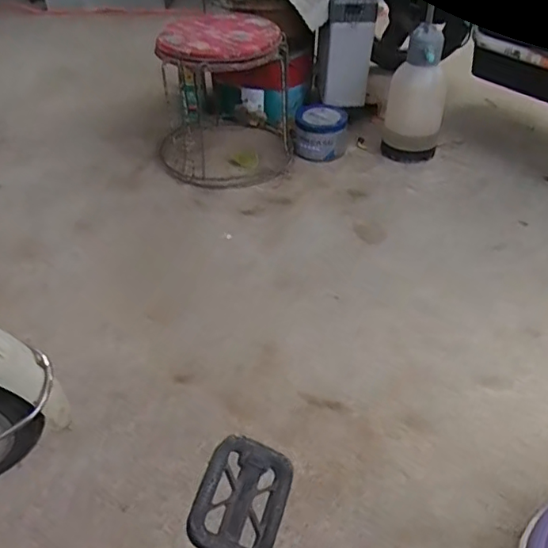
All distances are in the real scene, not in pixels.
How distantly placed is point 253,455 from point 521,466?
43.7 cm

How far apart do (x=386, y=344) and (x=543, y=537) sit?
1.130 feet

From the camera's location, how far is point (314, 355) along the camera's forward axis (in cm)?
84.2

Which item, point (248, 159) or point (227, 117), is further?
point (227, 117)

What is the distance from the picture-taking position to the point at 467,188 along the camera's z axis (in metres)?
1.166

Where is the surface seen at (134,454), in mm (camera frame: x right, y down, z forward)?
(-187, 242, 726)

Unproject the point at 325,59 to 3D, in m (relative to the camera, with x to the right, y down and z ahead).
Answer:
(0.127, -0.525, 1.330)

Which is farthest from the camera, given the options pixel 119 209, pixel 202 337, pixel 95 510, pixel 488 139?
pixel 488 139

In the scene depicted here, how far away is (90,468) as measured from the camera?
697mm

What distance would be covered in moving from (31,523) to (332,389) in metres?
0.423

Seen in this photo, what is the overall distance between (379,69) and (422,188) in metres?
0.712

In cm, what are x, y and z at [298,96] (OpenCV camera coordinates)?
(6.1, -44.6, 136.1)

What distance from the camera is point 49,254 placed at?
1.036m

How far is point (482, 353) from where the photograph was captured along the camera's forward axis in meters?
0.851

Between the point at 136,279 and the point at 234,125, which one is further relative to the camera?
the point at 234,125

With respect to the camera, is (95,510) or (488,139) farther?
(488,139)

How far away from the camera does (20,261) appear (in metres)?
1.013

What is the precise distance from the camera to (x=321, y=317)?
2.978 ft

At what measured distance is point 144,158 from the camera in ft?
4.179

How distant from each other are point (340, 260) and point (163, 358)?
1.254 feet

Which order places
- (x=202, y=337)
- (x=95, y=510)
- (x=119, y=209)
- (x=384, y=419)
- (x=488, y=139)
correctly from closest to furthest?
(x=95, y=510) < (x=384, y=419) < (x=202, y=337) < (x=119, y=209) < (x=488, y=139)

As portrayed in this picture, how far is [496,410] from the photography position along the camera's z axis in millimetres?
777

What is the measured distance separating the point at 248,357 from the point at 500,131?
947 mm
